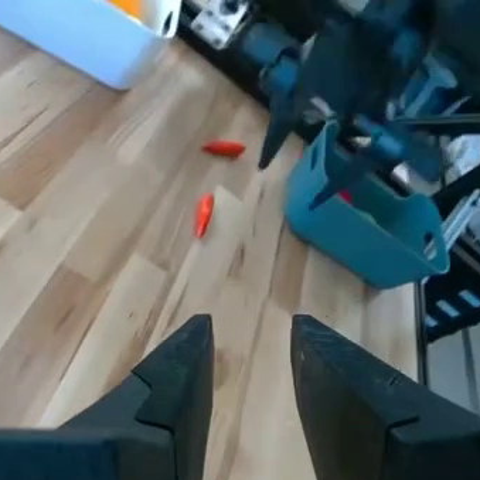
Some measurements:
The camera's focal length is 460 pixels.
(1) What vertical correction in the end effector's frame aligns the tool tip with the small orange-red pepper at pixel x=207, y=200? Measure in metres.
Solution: 0.049 m down
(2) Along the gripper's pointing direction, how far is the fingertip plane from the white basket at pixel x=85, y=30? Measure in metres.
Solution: 0.372 m
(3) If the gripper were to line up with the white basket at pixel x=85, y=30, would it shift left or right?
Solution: Left
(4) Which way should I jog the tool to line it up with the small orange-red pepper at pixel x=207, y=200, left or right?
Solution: Left
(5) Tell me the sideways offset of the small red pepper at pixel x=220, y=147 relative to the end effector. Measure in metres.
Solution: 0.006 m left
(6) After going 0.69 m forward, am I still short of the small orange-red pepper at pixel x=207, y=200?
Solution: No
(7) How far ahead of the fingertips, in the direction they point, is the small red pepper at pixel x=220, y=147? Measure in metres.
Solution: 0.438 m
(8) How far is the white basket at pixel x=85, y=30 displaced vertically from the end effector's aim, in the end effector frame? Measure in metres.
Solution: 0.110 m up
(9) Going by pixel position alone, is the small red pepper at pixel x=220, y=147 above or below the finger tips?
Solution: Above
